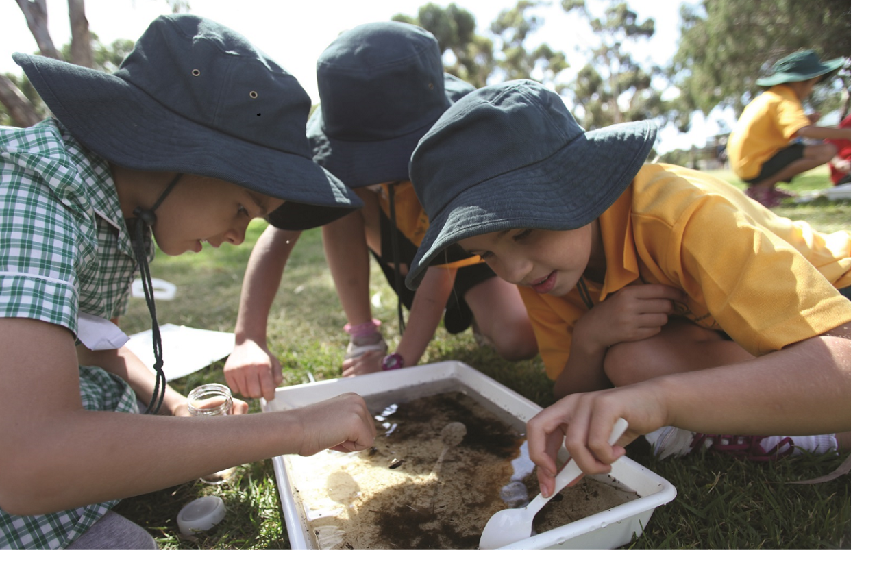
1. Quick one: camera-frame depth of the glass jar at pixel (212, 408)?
74 centimetres from the camera.
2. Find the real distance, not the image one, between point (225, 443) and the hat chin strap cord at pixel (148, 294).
It's about 26 centimetres.
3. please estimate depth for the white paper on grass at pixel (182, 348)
Around 113 centimetres.
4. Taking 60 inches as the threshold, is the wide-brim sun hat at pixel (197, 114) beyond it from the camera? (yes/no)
No.
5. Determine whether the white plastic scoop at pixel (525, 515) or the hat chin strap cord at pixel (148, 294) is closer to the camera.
That would be the white plastic scoop.
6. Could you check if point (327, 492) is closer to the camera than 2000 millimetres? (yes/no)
Yes.
